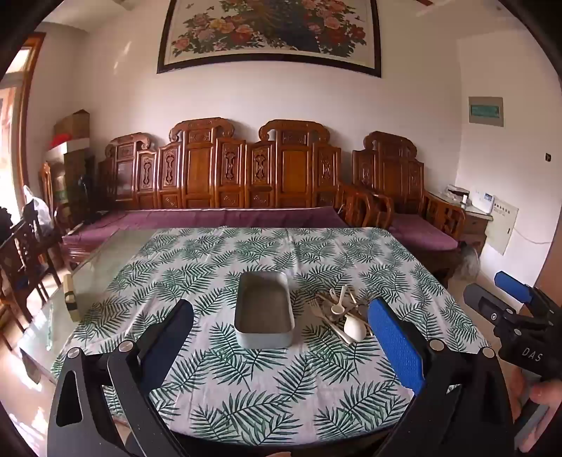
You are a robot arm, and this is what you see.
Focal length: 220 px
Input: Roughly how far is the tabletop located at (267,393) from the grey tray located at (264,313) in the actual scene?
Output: 20.9 cm
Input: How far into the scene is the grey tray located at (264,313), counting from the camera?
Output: 50.0 cm
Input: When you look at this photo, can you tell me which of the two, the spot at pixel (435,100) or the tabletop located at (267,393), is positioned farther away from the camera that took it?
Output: The spot at pixel (435,100)
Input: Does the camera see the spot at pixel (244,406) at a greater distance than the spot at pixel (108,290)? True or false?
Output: False
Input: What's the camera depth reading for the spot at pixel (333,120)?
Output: 145.0 cm
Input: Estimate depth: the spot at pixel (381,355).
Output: 38.6 cm
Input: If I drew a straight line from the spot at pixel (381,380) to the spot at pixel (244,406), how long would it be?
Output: 26.6 cm
